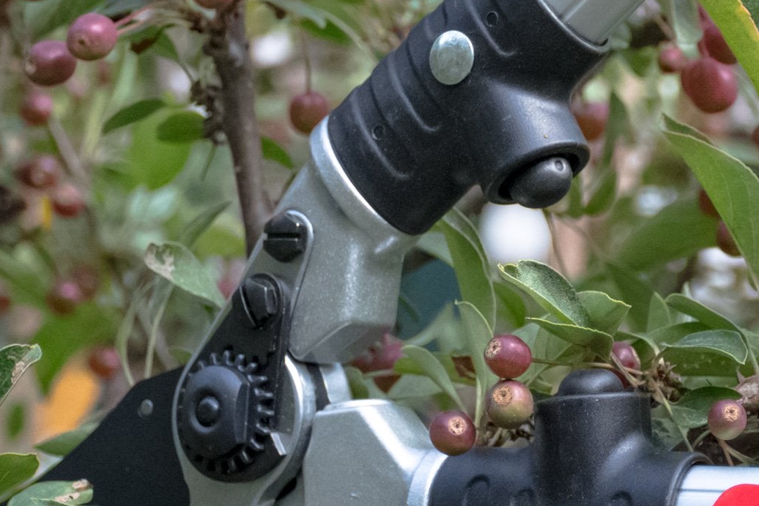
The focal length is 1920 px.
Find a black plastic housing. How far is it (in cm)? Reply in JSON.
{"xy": [472, 115], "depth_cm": 58.2}
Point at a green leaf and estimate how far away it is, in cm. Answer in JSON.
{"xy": [744, 3], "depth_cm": 60.5}
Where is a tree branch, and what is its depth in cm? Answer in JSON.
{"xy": [231, 20], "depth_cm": 72.7}
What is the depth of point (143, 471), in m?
0.67
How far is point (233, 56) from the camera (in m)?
0.73
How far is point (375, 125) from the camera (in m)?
0.60
